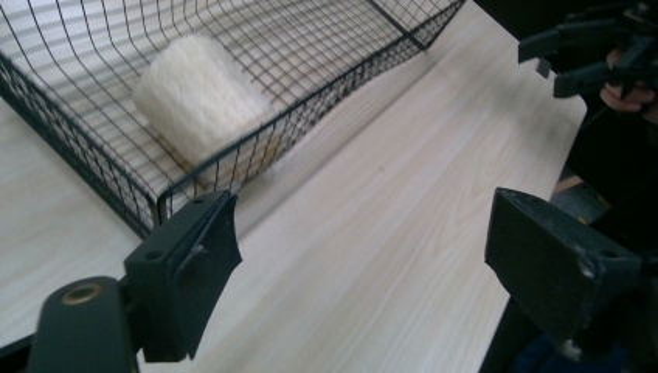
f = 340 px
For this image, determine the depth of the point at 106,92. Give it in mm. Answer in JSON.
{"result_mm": 231}

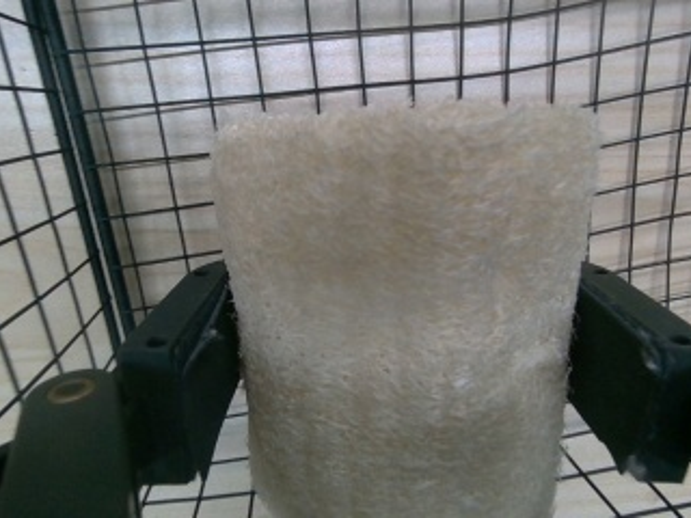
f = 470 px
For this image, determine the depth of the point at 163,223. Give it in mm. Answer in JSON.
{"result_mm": 127}

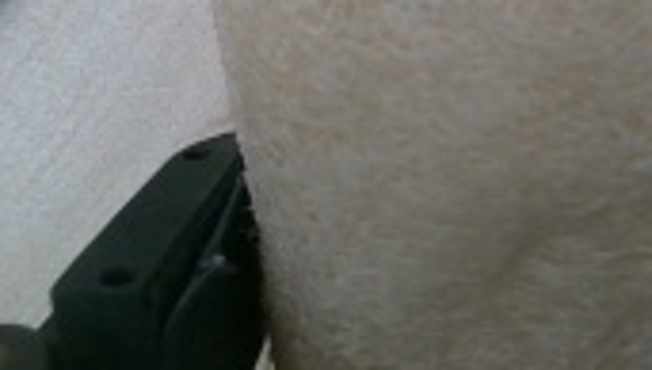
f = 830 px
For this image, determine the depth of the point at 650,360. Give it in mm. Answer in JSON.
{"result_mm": 70}

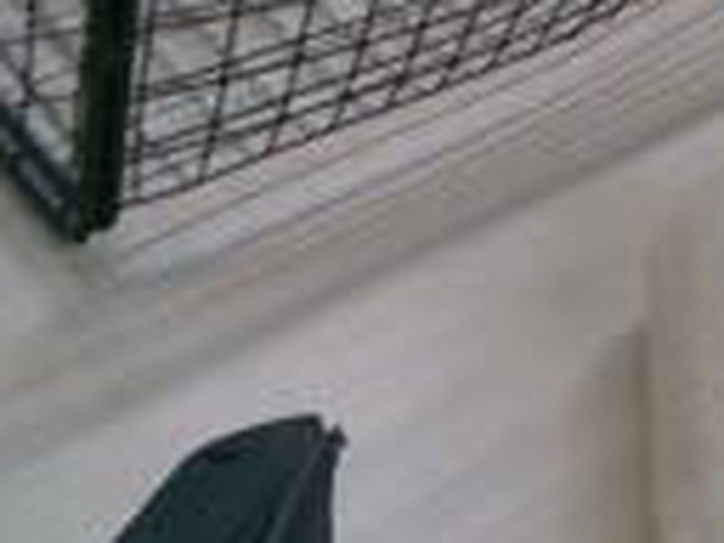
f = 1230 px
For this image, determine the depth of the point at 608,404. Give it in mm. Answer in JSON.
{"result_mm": 209}

